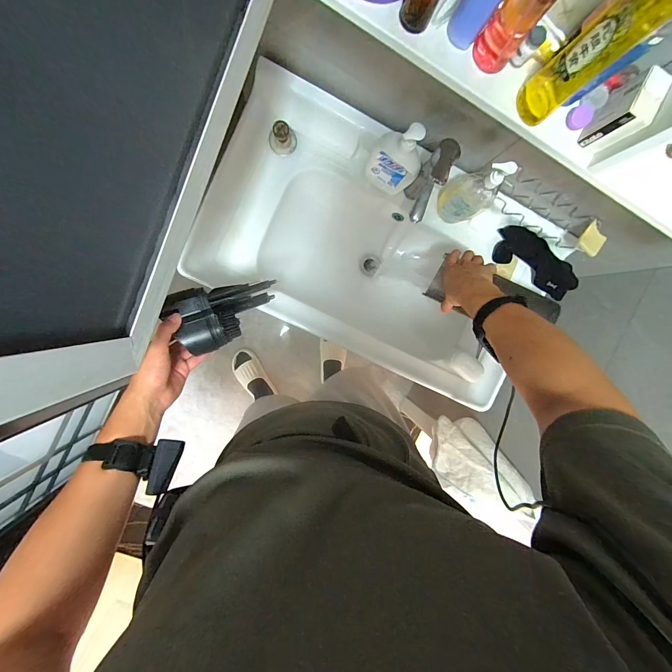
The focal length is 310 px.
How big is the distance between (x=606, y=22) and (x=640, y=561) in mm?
431

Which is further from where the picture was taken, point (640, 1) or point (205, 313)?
point (205, 313)

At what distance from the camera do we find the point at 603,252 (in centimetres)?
76.3

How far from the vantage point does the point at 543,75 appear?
1.207 feet

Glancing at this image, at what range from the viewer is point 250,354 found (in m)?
1.451

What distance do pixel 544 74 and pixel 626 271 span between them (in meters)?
0.600

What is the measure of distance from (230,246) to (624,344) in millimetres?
944

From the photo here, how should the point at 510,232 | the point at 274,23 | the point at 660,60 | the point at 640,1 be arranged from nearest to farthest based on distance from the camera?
the point at 640,1
the point at 660,60
the point at 274,23
the point at 510,232

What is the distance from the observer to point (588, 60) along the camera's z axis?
30.3 centimetres

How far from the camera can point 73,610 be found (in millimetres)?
312

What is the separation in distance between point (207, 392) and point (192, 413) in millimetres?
122

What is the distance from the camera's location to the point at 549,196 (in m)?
0.669

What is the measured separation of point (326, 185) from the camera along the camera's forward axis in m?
0.769

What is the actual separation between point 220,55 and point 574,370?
49.9cm

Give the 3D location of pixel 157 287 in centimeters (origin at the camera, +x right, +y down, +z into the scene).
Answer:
(-19.4, -5.3, 33.6)

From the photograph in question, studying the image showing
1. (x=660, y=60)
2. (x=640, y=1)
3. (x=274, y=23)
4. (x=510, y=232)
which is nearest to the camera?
(x=640, y=1)

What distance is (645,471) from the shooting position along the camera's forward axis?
0.779 ft

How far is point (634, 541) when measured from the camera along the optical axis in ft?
0.631

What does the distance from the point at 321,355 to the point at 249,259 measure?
84.2 centimetres

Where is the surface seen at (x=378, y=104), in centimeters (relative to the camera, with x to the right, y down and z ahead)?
(8.7, -47.7, 63.6)

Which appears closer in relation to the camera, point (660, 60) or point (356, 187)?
point (660, 60)

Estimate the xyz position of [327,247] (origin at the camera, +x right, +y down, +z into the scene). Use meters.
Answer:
(-0.024, -0.246, 0.861)

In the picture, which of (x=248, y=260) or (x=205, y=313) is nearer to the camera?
(x=205, y=313)
